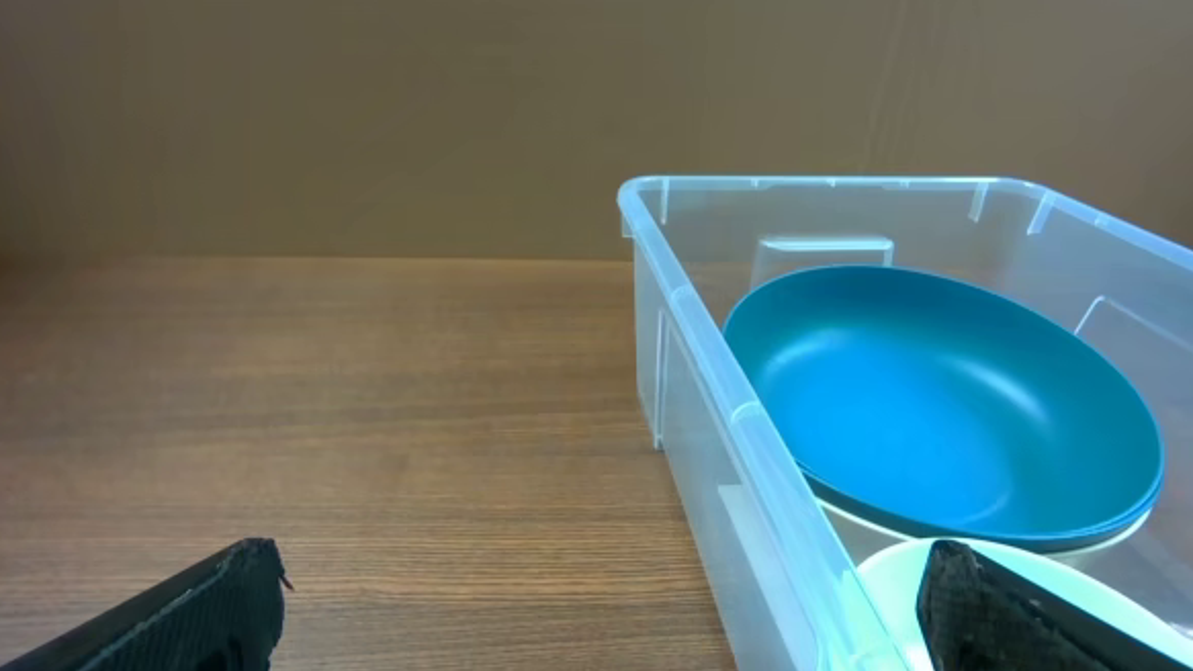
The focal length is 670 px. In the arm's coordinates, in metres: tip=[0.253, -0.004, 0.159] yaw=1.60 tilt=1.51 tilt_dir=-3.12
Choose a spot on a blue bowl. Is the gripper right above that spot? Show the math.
Blue bowl: pixel (952, 408)
Where the gripper would land: below the picture
Offset right in the picture ≈ 0.205 m
Offset up in the picture ≈ 0.244 m
Picture right, in the arm's axes = (cos(yaw), sin(yaw)) = (cos(1.60), sin(1.60)) = (-0.029, 1.000)
Picture up, in the arm's axes = (-sin(yaw), cos(yaw)) = (-1.000, -0.029)
Move = offset right * picture right + offset up * picture up = 0.205 * (-0.029, 1.000) + 0.244 * (-1.000, -0.029) = (-0.250, 0.198) m
Target = tip + move = (0.253, -0.004) + (-0.250, 0.198) = (0.003, 0.194) m
Length of the move = sqrt((-0.250)^2 + 0.198^2) = 0.319 m
Lined up (within 0.02 m)? 0.319 >= 0.02, so no
